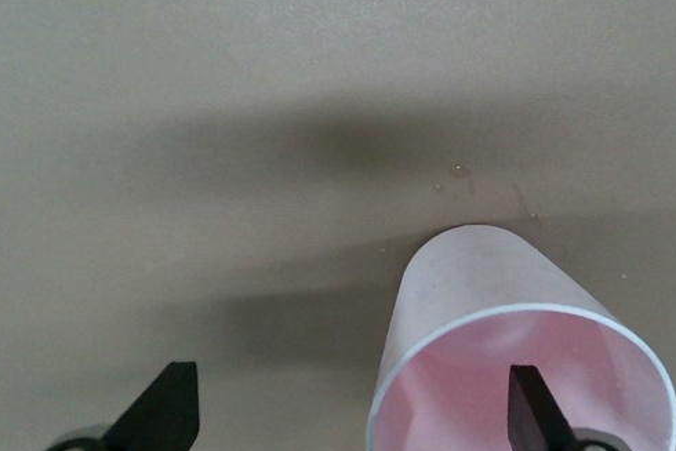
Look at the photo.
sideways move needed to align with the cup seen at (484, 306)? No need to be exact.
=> For the cup seen at (484, 306): 3 cm to the right.
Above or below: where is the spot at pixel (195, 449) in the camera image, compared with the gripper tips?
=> In the camera image, the spot at pixel (195, 449) is below the gripper tips.
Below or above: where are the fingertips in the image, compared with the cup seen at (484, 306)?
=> The fingertips appear below the cup seen at (484, 306) in the image.
